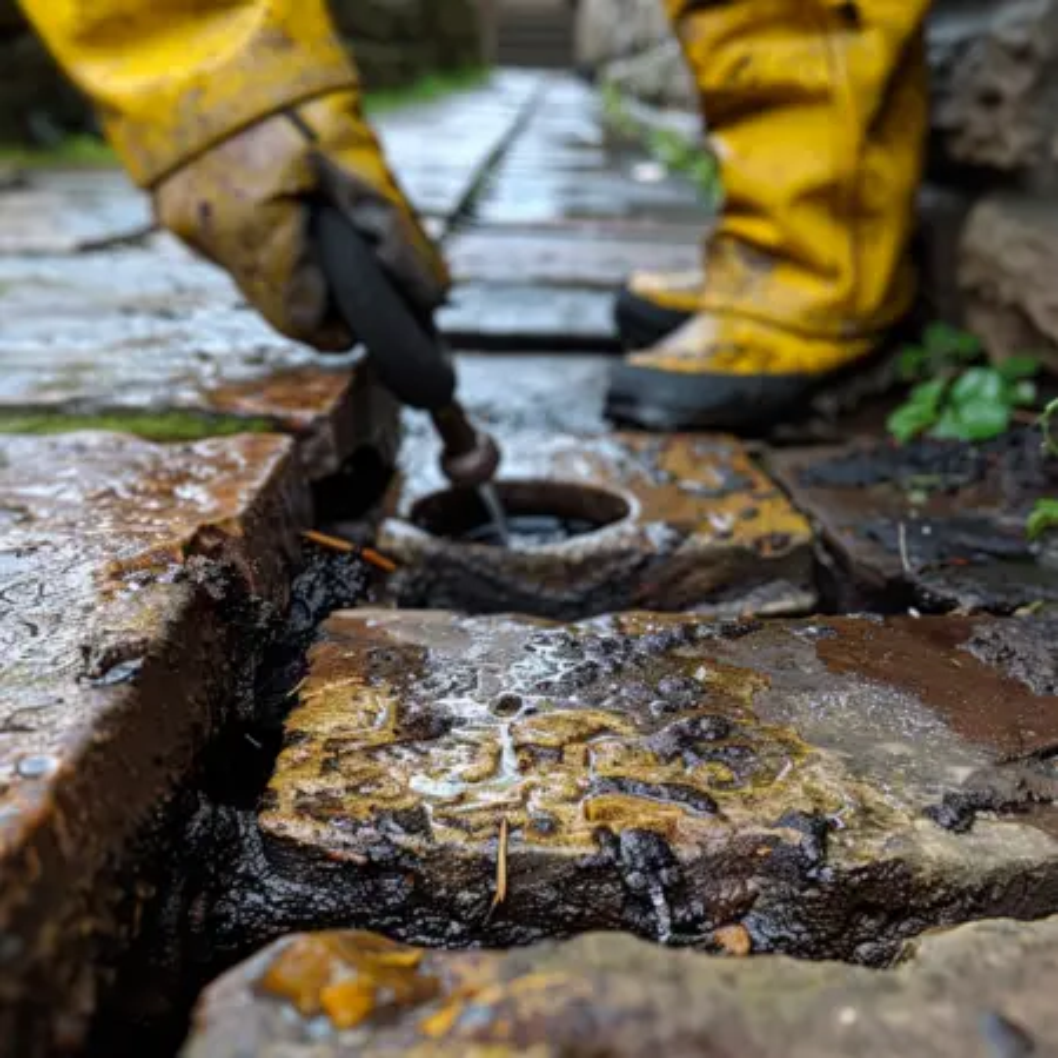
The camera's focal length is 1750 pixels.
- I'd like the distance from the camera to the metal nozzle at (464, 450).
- 847 millimetres
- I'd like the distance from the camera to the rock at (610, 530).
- 820 millimetres
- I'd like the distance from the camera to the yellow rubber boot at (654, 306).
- 1071 millimetres
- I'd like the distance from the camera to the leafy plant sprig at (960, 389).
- 946 millimetres
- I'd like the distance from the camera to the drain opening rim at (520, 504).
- 905 millimetres
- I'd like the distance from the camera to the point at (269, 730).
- 656 millimetres
